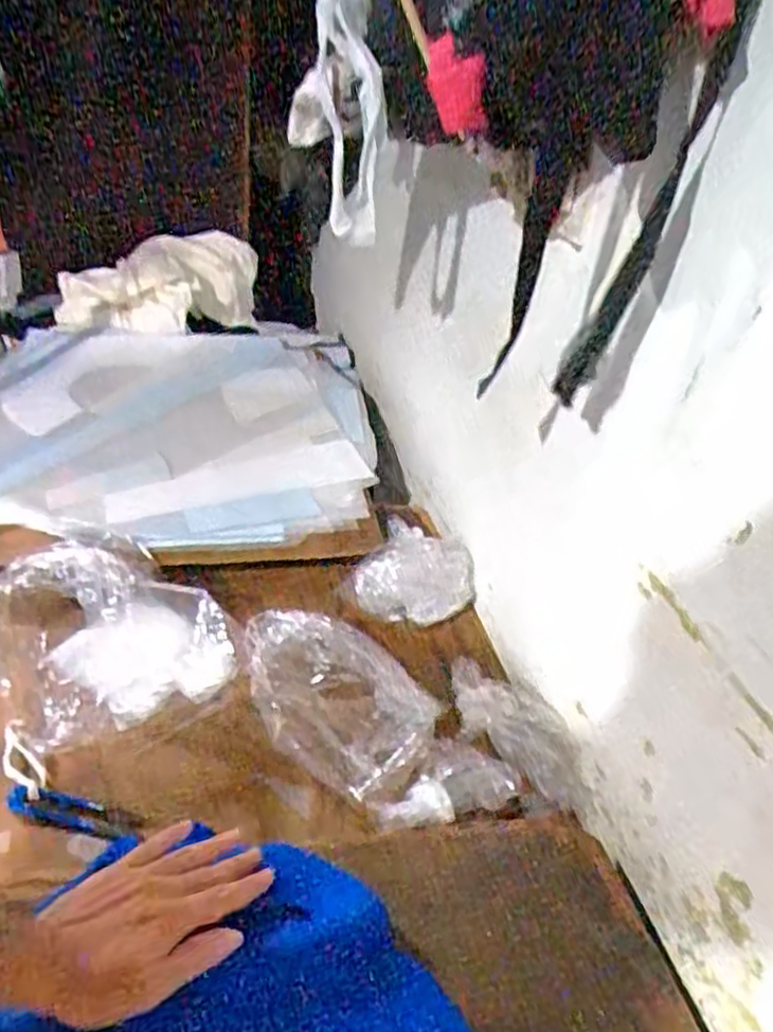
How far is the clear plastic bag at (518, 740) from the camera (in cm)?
74.6
